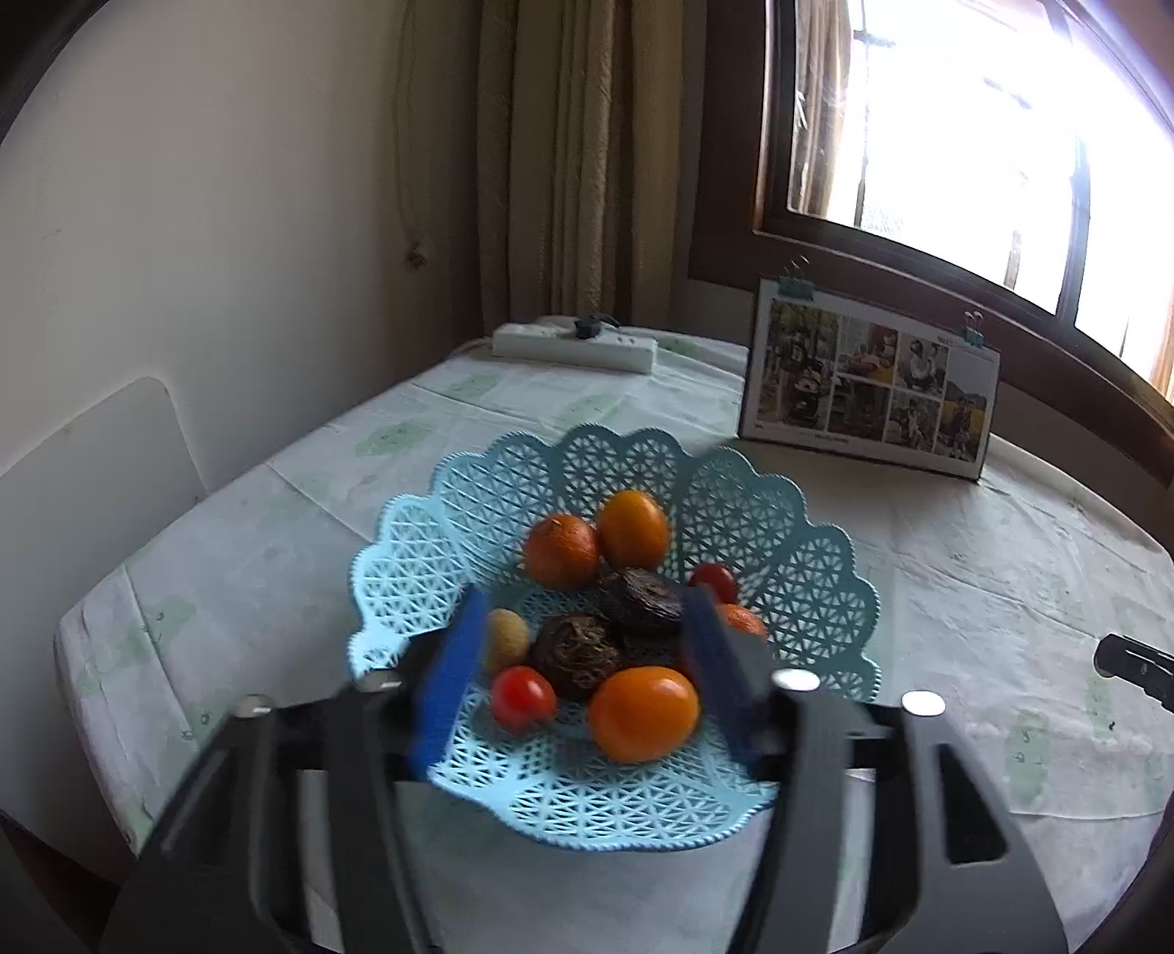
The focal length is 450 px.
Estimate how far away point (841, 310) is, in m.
0.329
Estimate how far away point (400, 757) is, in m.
0.061
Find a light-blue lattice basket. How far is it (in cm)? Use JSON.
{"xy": [552, 787], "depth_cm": 12.9}
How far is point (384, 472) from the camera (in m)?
0.307
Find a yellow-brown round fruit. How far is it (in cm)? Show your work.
Location: (629, 521)
Endpoints: (597, 528), (669, 531)
Size in the image = √((669 - 597)² + (531 - 528)²) = 72 px
Actual size ≈ 3.6 cm
Distance = focal length · actual size / size in the image = 450 · 3.6 / 72 = 22.5 cm
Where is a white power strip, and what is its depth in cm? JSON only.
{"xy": [613, 349], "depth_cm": 47.9}
